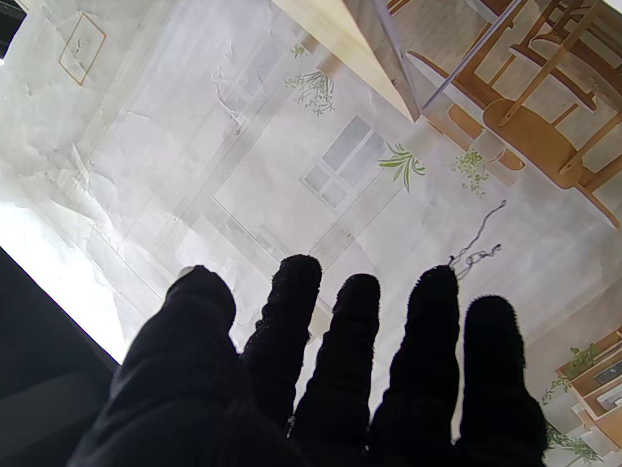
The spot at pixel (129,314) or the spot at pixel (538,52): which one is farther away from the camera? spot at pixel (129,314)
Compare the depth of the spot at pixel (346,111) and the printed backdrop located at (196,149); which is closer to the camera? spot at pixel (346,111)
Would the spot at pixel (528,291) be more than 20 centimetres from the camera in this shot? yes
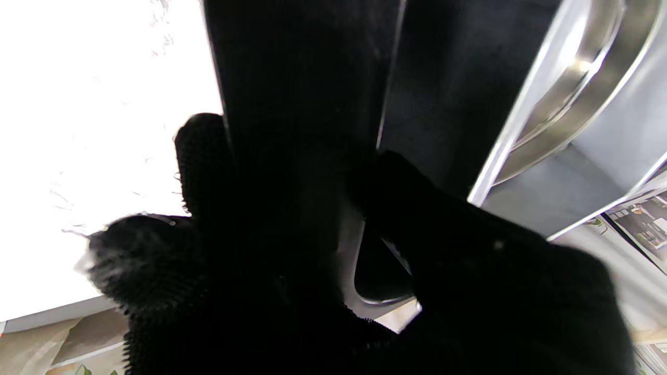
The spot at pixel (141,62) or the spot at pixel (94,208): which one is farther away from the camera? spot at pixel (94,208)
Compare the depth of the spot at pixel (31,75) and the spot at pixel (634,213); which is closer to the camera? spot at pixel (31,75)
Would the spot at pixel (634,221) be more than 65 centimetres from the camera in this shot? yes
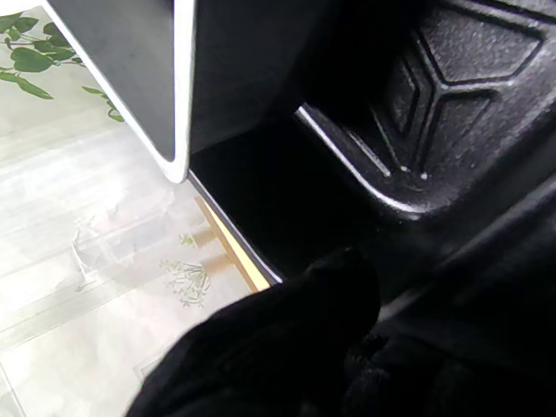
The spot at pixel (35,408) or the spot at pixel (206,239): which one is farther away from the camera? spot at pixel (206,239)
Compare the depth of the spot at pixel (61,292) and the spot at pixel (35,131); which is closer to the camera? spot at pixel (61,292)
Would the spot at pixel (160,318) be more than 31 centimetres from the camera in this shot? yes
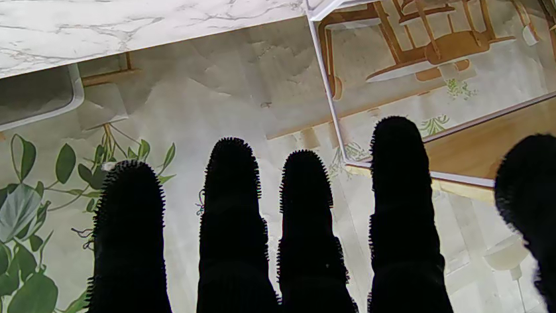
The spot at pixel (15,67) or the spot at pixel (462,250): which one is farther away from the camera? spot at pixel (462,250)
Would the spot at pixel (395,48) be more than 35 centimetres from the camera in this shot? yes
